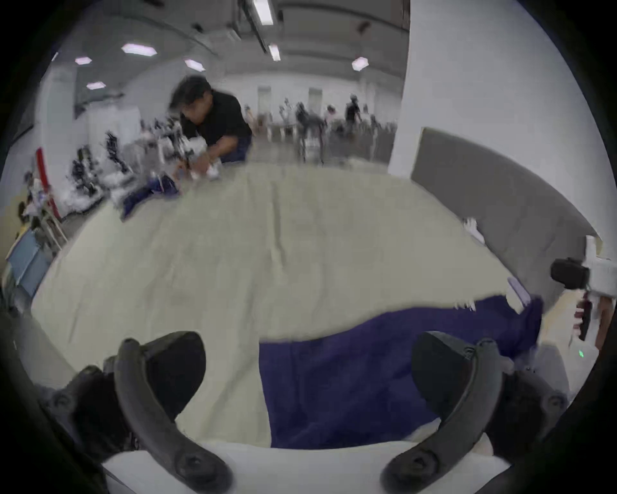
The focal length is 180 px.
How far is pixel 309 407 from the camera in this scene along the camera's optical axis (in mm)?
173

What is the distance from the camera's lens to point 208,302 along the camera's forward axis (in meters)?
0.295

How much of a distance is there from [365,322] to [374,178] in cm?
86.3

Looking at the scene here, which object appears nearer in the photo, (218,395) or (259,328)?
(218,395)

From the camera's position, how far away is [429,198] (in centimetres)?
82.0

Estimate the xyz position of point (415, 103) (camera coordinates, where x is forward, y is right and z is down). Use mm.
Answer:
(965, 833, -1119)

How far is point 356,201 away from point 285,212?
0.899ft

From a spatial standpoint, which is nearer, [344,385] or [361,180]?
[344,385]

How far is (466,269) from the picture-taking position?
414 millimetres

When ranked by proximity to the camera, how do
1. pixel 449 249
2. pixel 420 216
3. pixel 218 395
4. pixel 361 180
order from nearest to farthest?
1. pixel 218 395
2. pixel 449 249
3. pixel 420 216
4. pixel 361 180

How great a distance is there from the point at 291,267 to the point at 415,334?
0.274m

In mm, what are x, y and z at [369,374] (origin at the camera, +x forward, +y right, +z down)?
(209, 85, 178)

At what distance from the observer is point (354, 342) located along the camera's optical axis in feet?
0.823

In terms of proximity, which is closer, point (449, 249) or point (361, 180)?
point (449, 249)

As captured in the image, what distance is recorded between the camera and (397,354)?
22.8cm

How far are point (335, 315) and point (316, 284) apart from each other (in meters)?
0.075

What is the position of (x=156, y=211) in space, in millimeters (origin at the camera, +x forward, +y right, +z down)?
(519, -568, -135)

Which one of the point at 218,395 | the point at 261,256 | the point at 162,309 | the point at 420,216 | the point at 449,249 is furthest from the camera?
the point at 420,216

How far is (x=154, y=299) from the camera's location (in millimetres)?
274

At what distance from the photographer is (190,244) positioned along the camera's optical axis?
1.331ft

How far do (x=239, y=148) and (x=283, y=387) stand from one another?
1294mm

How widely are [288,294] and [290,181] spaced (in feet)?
1.863

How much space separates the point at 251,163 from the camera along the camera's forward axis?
969 mm
